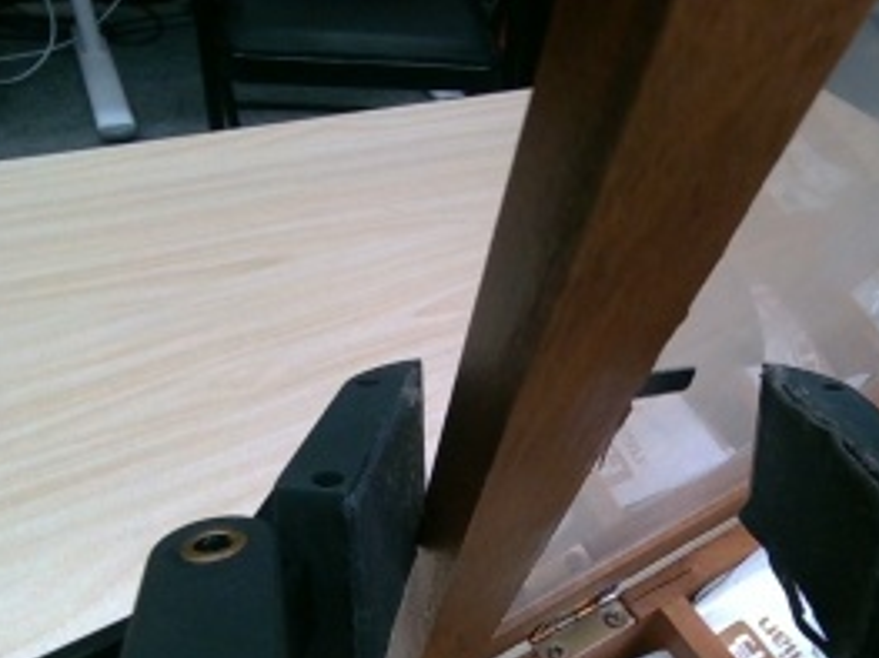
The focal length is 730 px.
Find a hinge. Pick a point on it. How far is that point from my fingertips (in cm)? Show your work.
Where the fingertips would meet: pixel (593, 432), depth: about 11.4 cm
Hinge: pixel (573, 632), depth: about 16.1 cm
Forward = object depth - fingertip depth = 16.1 - 11.4 = 4.7 cm
Right of the fingertips: about 0.0 cm
Down from the fingertips: about 4.8 cm
Total distance = sqrt(forward^2 + right^2 + down^2) = sqrt(4.7^2 + 0.0^2 + 4.8^2) = 6.7 cm
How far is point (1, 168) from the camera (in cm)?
32.3
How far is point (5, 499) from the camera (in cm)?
21.3
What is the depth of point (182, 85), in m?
1.63
